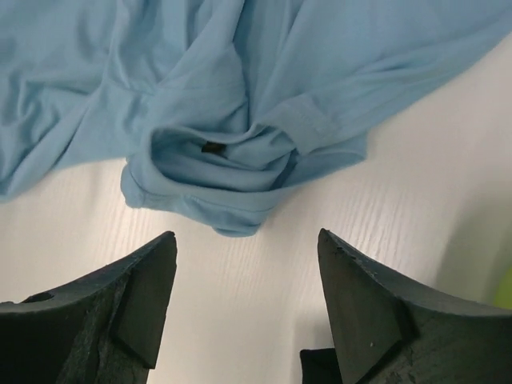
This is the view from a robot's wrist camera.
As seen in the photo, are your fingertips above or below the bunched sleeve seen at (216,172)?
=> In the photo, the fingertips are below the bunched sleeve seen at (216,172).
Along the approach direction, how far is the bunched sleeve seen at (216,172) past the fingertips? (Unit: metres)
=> Around 0.099 m to go.
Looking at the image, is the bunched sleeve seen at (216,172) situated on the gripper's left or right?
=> Easy: left.
